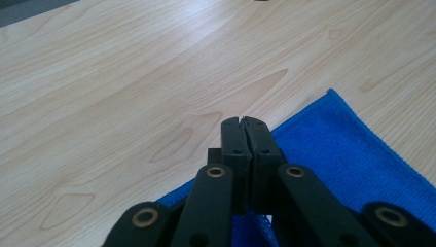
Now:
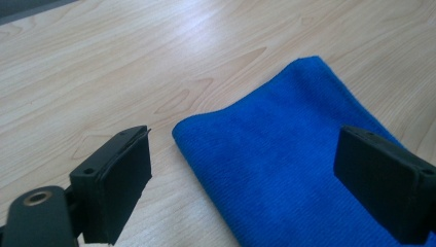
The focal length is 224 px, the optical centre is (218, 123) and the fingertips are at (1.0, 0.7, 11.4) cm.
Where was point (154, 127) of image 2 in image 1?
[149, 182]
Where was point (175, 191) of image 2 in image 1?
out of view
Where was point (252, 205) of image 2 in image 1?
out of view
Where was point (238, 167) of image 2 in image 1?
out of view
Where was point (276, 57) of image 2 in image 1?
[299, 82]
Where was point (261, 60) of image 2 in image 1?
[282, 86]
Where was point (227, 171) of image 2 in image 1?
out of view
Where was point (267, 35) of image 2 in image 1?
[288, 53]
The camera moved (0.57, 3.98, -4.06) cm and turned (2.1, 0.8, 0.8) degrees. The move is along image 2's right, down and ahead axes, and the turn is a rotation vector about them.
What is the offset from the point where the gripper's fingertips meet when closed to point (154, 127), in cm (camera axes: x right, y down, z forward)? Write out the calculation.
Match in image 1: (149, 182)
Lens distortion: small
With the camera's turn undone = (149, 182) rotated by (-2.1, -0.8, -0.8) degrees = (146, 192)
Shift in y = 192 − 127 = 65 px
Pixels from centre = 192 − 123 = 69 px
Depth = (focal length × move down − pixels from centre × move ahead) ÷ shift = (224 × 3.98 − 69 × (-4.06)) ÷ 65 = (891.52 − (-280.14)) ÷ 65 = 1171.66 ÷ 65 = 18.0 cm
Right of the camera = (x − centre x) × depth ÷ focal length = (154 − 218) × 18.0 ÷ 224 = -5.1 cm
Down from the camera = (y − centre y) × depth ÷ focal length = (127 − 123) × 18.0 ÷ 224 = 0.3 cm
From the fingertips = (right, down, depth) − fingertips = (-5.1, 0.3, 18.0) − (1.0, 0.7, 11.4) = (-6.1, -0.4, 6.6) cm
If I closed now, would that point be between the fingertips? no
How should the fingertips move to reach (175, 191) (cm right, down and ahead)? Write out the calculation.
Match in image 1: out of view, so can't triangulate
Estimated depth ≈ 15.5 cm
Right of the camera = (x − centre x) × depth ÷ focal length = (175 − 218) × 15.5 ÷ 224 = -3.0 cm
Down from the camera = (y − centre y) × depth ÷ focal length = (191 − 123) × 15.5 ÷ 224 = 4.7 cm
From the fingertips = (right, down, depth) − fingertips = (-3.0, 4.7, 15.5) − (1.0, 0.7, 11.4) = (-4.0, 4.0, 4.1) cm
If I closed now, would that point be between the fingertips? no
